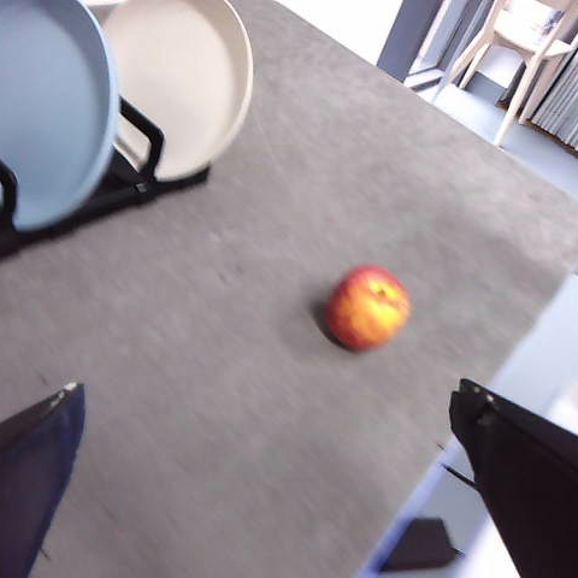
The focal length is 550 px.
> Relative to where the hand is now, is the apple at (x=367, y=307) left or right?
The apple at (x=367, y=307) lies to the gripper's right.
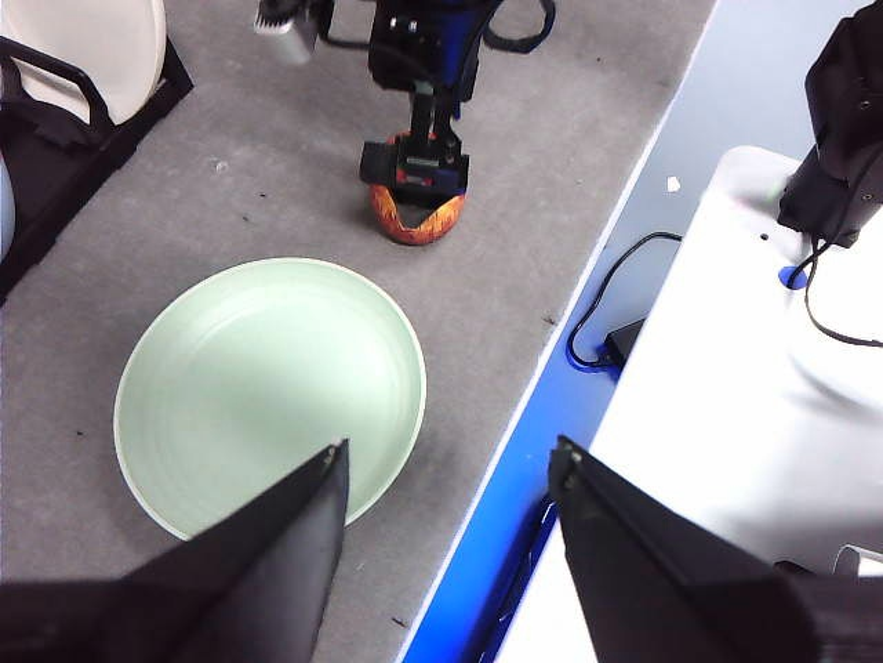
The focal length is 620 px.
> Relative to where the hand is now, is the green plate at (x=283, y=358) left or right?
The green plate at (x=283, y=358) lies to the gripper's left.
